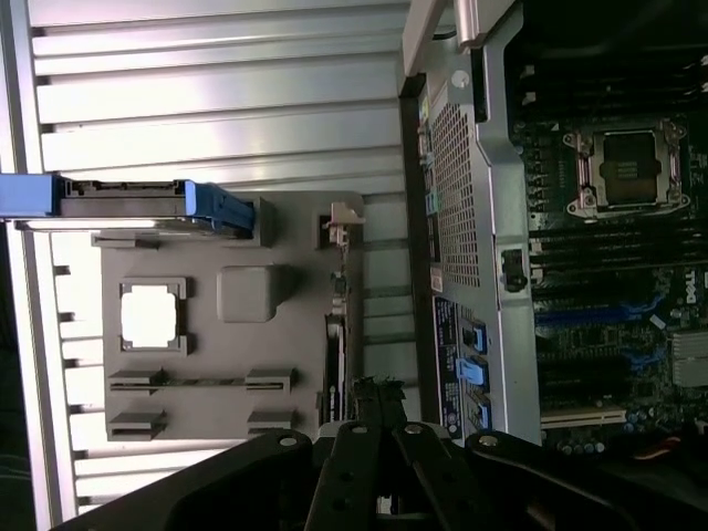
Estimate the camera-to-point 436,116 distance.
294 mm

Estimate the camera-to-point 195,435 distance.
366 mm

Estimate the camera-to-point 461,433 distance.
356 mm

